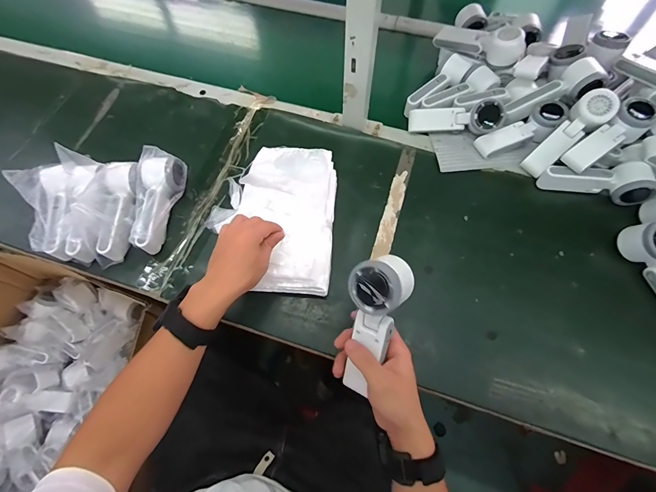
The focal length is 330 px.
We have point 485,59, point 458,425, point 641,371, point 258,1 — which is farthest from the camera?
point 458,425

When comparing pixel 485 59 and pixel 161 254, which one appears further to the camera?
pixel 485 59

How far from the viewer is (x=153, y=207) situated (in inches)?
20.38

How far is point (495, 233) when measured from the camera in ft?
1.796

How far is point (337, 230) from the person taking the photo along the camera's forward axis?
1.789 feet

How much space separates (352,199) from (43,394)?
759mm

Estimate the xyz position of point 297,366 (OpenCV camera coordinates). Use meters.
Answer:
(-0.108, 0.424, 1.148)

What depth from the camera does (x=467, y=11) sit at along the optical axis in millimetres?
696

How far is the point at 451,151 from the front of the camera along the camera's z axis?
608 mm

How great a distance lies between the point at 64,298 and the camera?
75.4 centimetres

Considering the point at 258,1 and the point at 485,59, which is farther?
the point at 258,1

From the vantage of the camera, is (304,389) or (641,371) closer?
(641,371)

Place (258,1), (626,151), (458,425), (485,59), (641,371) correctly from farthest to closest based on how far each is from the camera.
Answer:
(458,425) > (258,1) > (485,59) > (626,151) > (641,371)

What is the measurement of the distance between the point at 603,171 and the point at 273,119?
22.71 inches

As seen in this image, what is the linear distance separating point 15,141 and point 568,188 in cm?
103.4

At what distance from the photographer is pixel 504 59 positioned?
2.014 feet

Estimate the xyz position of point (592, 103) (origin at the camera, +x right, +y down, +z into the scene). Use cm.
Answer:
(43.8, -23.6, 54.0)

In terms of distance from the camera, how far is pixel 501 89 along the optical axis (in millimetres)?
620

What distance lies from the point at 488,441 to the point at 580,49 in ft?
3.574

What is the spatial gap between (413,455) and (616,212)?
52.7 cm

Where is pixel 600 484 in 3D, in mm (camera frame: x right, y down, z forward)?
(705, 617, 843)

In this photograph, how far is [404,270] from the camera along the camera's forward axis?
0.363m

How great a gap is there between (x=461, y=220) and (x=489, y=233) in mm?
50
